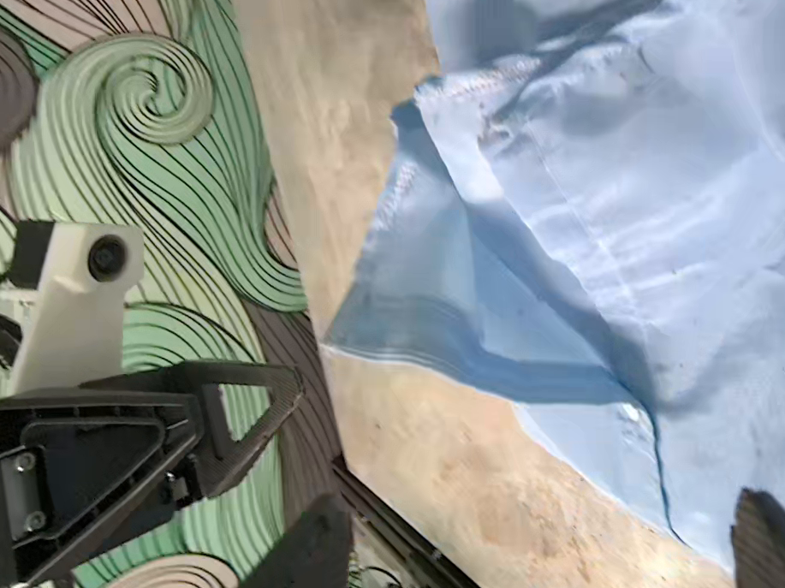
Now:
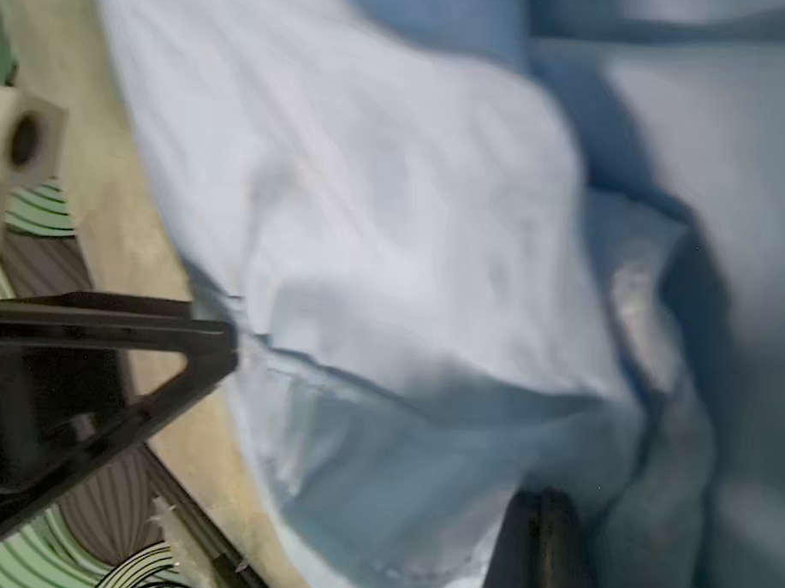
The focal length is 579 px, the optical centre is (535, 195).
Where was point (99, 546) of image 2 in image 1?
hidden
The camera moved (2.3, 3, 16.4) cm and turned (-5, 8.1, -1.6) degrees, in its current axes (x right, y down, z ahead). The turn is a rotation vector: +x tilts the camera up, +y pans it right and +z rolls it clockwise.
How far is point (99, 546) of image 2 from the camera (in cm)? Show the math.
Same point in image 1: hidden, so can't triangulate
Depth by eye ≈ 58.8 cm
